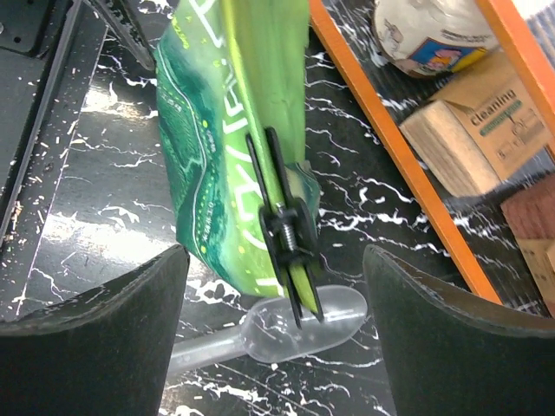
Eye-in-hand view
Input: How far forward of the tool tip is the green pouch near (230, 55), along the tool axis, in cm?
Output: 7.1 cm or so.
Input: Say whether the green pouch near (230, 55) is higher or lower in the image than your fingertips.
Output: In the image, the green pouch near (230, 55) appears higher than the fingertips.
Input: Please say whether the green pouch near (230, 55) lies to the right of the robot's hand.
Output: No.
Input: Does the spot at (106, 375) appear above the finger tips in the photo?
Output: No.
